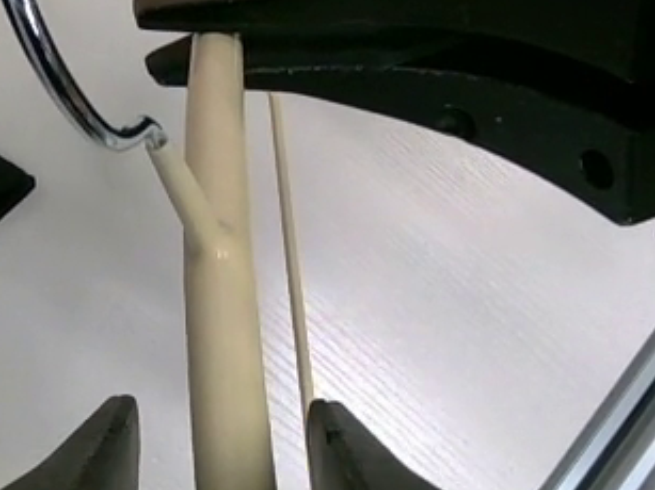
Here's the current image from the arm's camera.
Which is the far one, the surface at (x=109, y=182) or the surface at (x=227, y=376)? The surface at (x=109, y=182) is the farther one.
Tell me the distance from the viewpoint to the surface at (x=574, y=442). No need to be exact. About 17 inches.
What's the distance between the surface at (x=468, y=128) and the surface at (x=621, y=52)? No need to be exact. Best guess: 2 inches.
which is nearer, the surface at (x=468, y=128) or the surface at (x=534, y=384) It's the surface at (x=468, y=128).
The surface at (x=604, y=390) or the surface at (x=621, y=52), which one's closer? The closer one is the surface at (x=621, y=52).
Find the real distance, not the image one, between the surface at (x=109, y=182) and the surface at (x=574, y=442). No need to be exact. Estimated: 11 inches.
